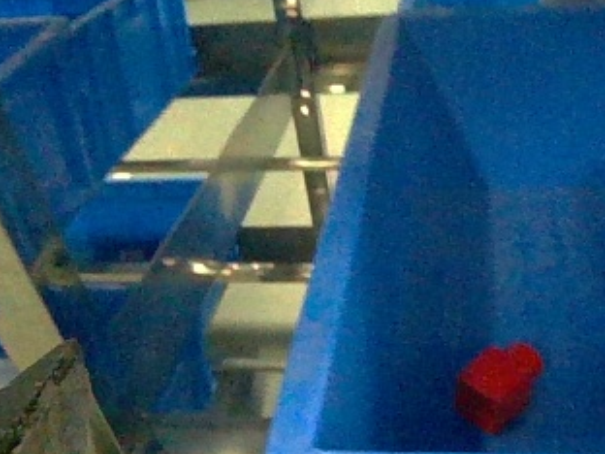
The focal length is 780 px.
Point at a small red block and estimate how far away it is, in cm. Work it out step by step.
Position in the image: (497, 385)
Endpoints: (472, 422), (523, 344)
Span in pixels = √((523 − 472)² + (422 − 344)²) = 93 px
Physical span ≈ 5.8 cm
Depth = focal length × physical span ÷ span in pixels = 780 × 5.8 ÷ 93 = 48.6 cm
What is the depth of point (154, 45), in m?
0.991
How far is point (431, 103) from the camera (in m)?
0.675
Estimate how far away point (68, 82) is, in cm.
75.4
